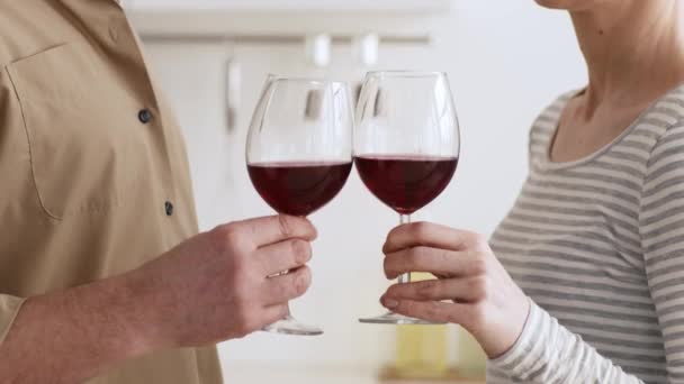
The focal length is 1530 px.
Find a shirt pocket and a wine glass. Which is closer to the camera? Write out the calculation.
Shirt pocket: pixel (74, 130), depth ≈ 136.9 cm
Wine glass: pixel (300, 152), depth ≈ 119.6 cm
Comparison: 119.6 < 136.9
Answer: wine glass
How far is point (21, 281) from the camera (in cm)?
136.5
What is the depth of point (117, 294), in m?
1.180
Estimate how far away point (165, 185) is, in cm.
147.0
